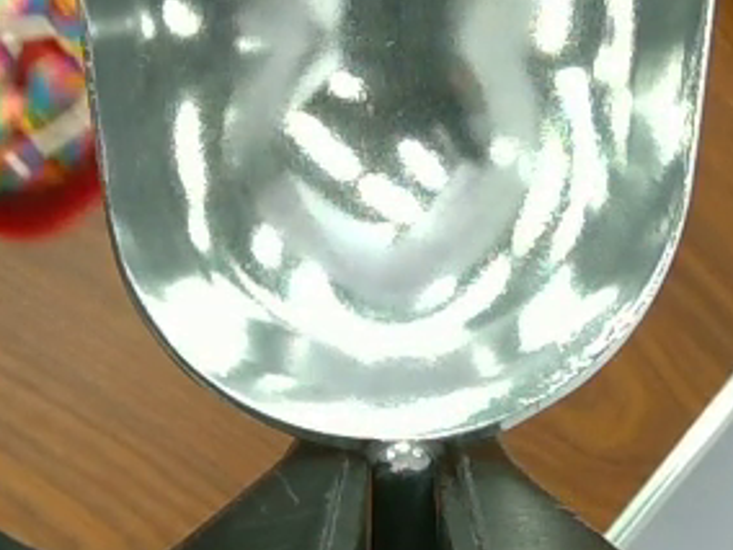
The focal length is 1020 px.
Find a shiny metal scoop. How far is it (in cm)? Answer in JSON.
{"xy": [396, 32], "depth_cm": 9.7}
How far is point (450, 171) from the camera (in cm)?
10.0
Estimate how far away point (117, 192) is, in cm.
9.9
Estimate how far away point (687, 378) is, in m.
0.497
